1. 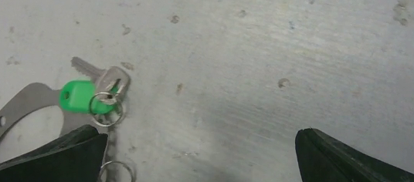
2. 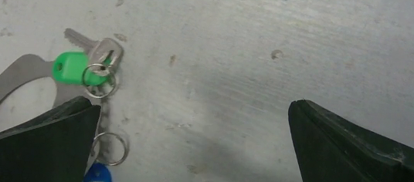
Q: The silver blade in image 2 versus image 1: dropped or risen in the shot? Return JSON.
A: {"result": "risen"}
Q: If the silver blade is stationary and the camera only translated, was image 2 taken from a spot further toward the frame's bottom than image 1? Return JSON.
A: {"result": "yes"}
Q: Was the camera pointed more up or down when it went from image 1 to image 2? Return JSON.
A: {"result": "down"}
